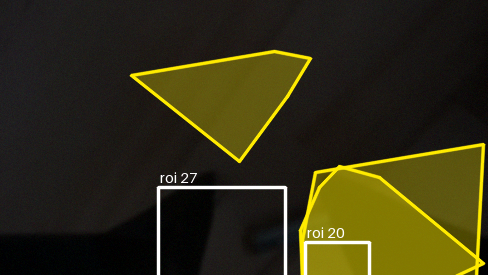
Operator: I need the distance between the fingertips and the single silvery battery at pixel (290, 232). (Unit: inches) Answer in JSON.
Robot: {"value_in": 0.9}
